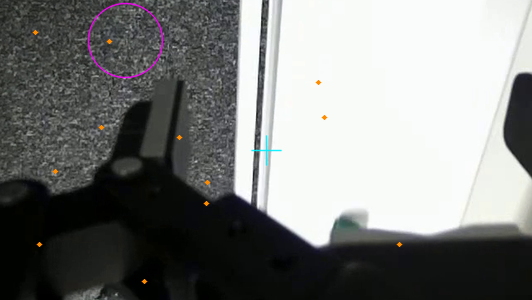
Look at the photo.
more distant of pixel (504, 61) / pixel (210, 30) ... pixel (210, 30)
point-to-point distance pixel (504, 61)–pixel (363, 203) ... 10 cm
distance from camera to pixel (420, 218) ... 30 cm
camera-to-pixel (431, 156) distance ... 28 cm
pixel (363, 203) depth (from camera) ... 29 cm
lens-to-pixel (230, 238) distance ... 9 cm
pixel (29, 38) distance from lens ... 88 cm
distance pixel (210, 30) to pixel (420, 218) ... 69 cm
